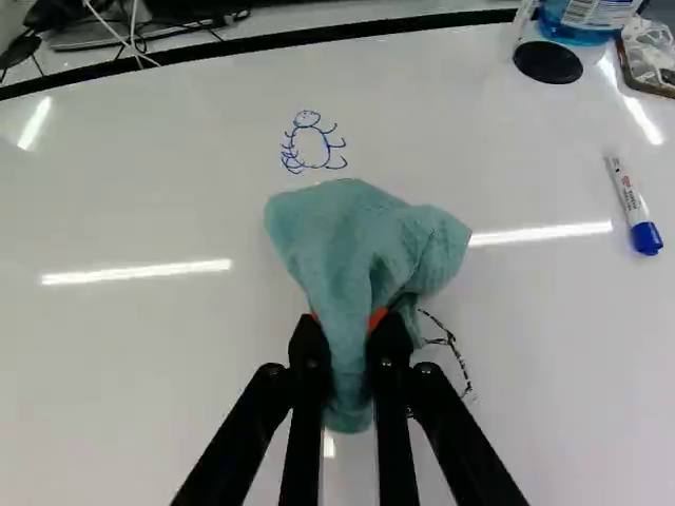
**How much more distant than the spot at pixel column 521, row 350 is the spot at pixel column 158, row 263? Measure in meters. A rough figure will do. Leave out the unit.**
0.04

**Find which of the spot at pixel column 584, row 22 and the spot at pixel column 200, row 407 lies farther from the camera.**
spot at pixel column 584, row 22

**is the spot at pixel column 596, row 100 more distant from the lens than the spot at pixel column 60, row 380**
Yes

**How far back from the lens is the spot at pixel column 575, row 207? Measure in meters. A rough figure will do. Leave out the unit.**
0.25

